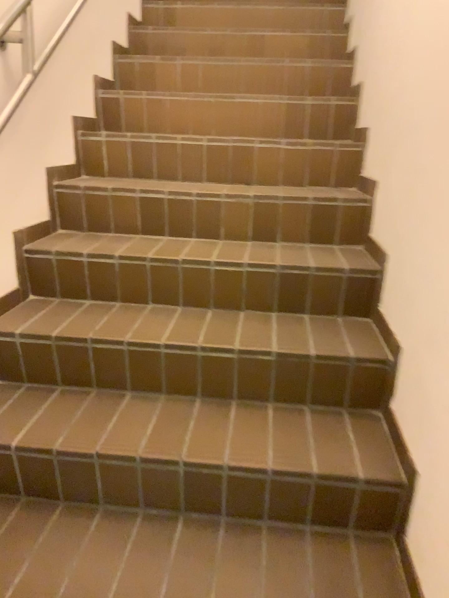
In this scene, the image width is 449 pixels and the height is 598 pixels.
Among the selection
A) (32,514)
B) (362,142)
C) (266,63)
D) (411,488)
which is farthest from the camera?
(266,63)

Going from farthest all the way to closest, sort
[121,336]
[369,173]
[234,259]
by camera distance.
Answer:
[369,173], [234,259], [121,336]

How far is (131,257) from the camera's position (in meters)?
1.66

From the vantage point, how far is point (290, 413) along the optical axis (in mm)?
1427

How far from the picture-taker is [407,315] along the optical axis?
132 centimetres

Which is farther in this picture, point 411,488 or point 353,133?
point 353,133

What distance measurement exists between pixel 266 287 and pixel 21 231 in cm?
82

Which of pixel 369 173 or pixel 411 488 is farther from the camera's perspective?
pixel 369 173

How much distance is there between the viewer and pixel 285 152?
204 centimetres

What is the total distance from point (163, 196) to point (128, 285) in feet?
1.31

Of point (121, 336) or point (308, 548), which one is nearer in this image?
point (308, 548)

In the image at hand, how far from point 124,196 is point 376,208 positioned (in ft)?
3.01

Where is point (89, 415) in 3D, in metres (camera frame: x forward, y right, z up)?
(1.37, -0.37, -0.34)

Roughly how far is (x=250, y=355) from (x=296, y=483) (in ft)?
1.18

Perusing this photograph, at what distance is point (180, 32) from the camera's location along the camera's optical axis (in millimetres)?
2654

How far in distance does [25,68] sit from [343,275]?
118cm

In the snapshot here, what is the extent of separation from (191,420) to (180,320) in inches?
13.4

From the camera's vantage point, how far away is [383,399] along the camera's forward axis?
1.41 meters

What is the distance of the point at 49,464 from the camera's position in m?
1.25

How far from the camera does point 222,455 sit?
48.4 inches

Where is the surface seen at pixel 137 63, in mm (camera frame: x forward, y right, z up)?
(2525, -432, 1158)

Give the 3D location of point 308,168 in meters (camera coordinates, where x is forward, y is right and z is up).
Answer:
(2.05, 0.35, 0.51)

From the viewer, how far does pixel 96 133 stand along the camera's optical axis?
6.86 feet
